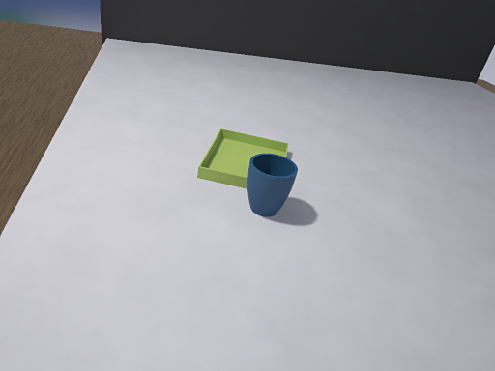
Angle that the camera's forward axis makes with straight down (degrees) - 58°
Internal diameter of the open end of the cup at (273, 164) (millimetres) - 40 mm
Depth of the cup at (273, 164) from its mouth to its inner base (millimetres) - 48 mm
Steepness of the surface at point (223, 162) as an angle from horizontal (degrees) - 0°
